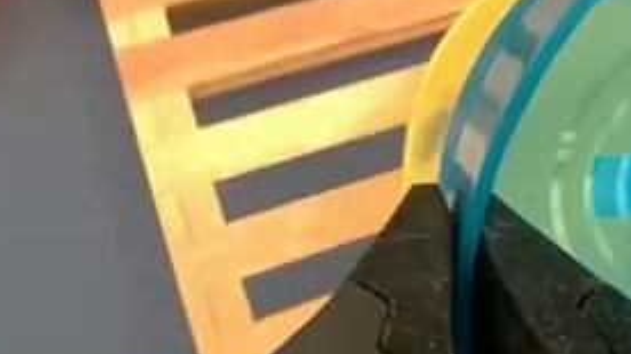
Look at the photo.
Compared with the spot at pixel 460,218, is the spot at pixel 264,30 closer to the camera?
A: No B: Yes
A
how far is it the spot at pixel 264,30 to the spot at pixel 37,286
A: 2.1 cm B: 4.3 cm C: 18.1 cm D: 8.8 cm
C
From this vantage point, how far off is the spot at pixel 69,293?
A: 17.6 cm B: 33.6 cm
B
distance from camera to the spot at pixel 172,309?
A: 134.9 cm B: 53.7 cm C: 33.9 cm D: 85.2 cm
C
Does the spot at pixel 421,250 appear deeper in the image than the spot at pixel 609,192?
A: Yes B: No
B
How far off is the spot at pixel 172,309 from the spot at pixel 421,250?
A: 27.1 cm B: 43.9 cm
A
